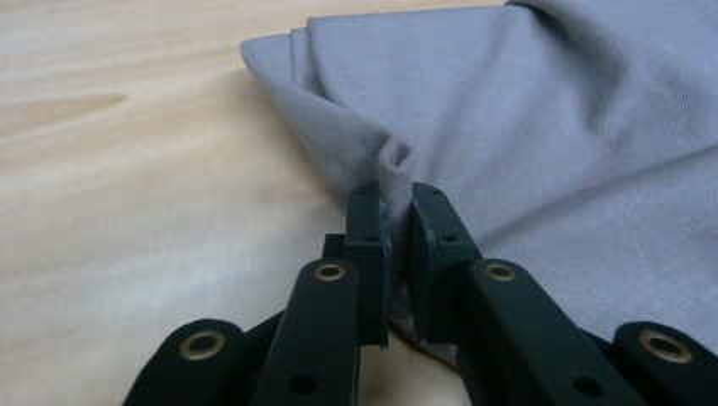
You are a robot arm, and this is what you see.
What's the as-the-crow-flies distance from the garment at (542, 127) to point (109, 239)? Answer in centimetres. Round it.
14 cm.
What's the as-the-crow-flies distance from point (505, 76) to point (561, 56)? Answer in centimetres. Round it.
3 cm.
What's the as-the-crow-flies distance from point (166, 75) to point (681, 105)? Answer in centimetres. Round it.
19 cm.
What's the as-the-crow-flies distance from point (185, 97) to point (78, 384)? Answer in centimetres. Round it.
9 cm.
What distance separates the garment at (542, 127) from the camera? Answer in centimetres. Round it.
13 cm.
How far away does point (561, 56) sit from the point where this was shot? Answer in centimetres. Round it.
15 cm.
